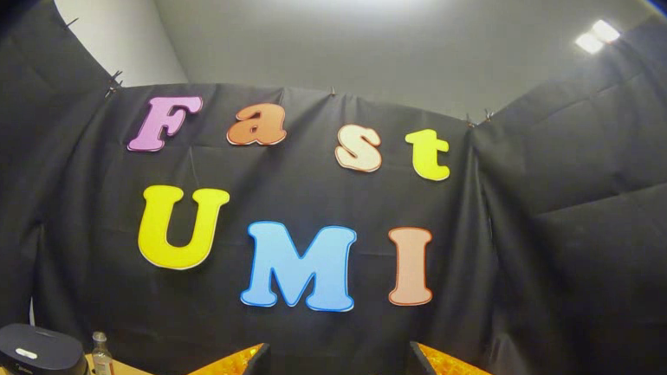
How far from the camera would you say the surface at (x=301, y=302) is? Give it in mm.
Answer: The camera is separated from the surface at (x=301, y=302) by 794 millimeters.
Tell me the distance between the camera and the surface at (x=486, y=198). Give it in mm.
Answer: Along the camera's viewing axis, the surface at (x=486, y=198) is 1035 millimeters out.
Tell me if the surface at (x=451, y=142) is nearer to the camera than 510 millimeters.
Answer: no
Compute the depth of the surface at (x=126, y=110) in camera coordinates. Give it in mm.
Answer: The camera is separated from the surface at (x=126, y=110) by 1043 millimeters.
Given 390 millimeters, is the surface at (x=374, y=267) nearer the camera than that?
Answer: no
